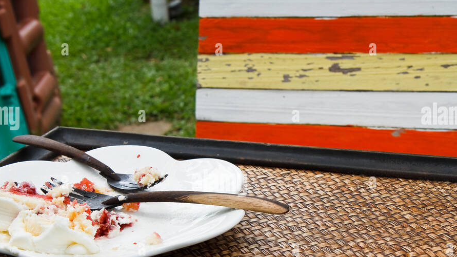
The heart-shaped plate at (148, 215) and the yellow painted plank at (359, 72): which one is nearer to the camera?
heart-shaped plate
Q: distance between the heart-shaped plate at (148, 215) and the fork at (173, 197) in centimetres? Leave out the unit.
2.9
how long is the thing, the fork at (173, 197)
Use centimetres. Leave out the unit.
18.2
